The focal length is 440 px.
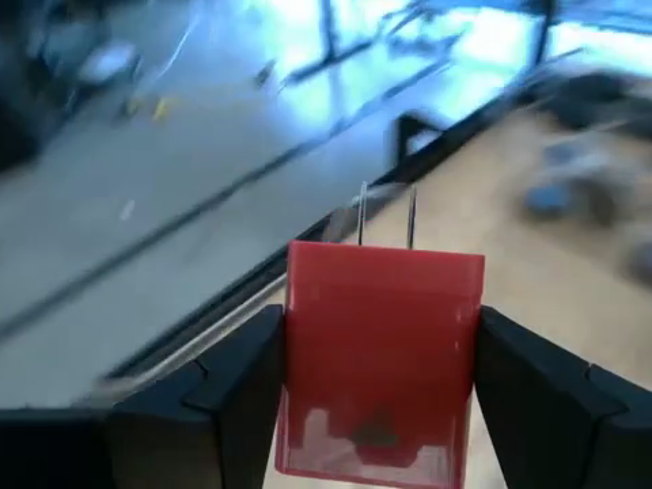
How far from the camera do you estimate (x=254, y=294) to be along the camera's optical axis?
0.382m

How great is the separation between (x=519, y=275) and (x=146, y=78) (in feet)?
11.283

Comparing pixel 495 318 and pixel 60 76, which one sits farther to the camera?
pixel 60 76

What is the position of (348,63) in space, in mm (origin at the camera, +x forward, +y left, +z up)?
(3011, -154, 1240)

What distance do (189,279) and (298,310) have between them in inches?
66.10

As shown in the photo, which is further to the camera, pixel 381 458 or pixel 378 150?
pixel 378 150

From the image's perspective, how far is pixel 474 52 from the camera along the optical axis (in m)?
2.909

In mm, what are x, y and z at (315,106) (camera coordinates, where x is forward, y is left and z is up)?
(2622, 60, 818)

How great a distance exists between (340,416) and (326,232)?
1.074 ft

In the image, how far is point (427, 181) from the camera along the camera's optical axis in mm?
480

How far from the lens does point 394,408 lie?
9.5cm

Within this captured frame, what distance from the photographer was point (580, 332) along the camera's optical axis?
0.325 meters

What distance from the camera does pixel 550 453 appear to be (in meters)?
0.069

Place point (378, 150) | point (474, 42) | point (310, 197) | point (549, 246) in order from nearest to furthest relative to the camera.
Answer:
point (549, 246)
point (310, 197)
point (378, 150)
point (474, 42)

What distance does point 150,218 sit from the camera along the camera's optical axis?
2014mm

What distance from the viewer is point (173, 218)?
6.536 feet

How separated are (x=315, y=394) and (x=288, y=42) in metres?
3.731
